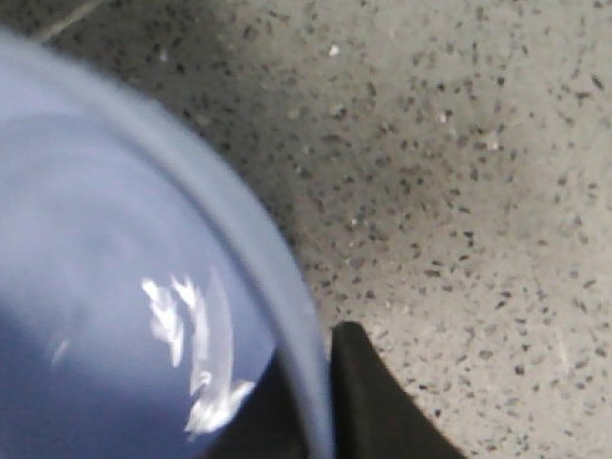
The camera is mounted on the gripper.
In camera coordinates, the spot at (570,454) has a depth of 15.0 centimeters.
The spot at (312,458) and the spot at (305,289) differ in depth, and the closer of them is the spot at (312,458).
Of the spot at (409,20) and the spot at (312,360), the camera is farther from the spot at (409,20).
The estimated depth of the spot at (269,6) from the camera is 14.9 centimeters.
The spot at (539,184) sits 14.1 centimeters from the camera.
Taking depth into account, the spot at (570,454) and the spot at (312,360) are 8.7 centimeters apart.
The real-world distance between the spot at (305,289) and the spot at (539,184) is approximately 6.3 centimeters.
